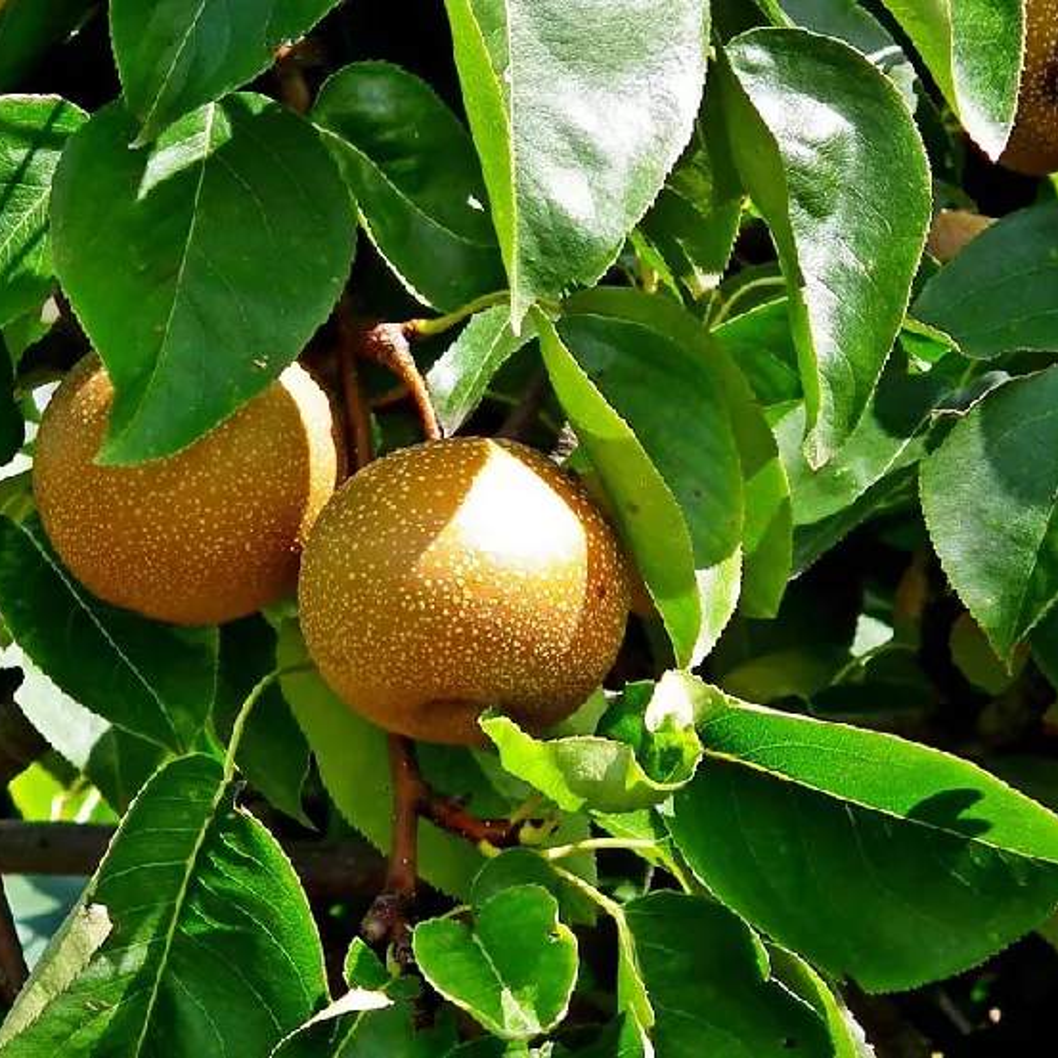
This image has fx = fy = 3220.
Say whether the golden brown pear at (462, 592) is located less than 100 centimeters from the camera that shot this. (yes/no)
yes
